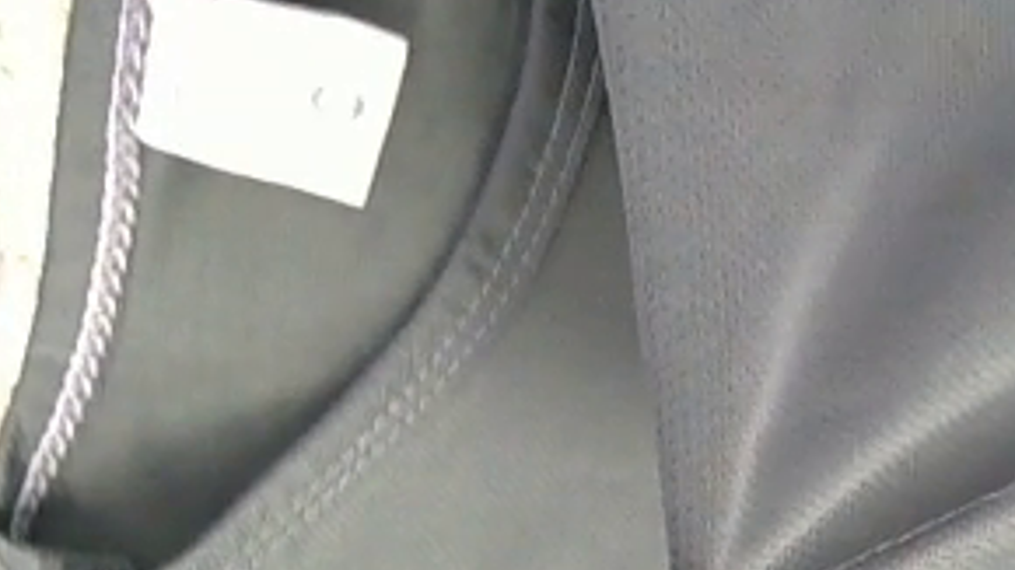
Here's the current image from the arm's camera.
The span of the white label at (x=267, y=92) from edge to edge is 3 cm.
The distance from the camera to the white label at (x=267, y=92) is 18 cm.
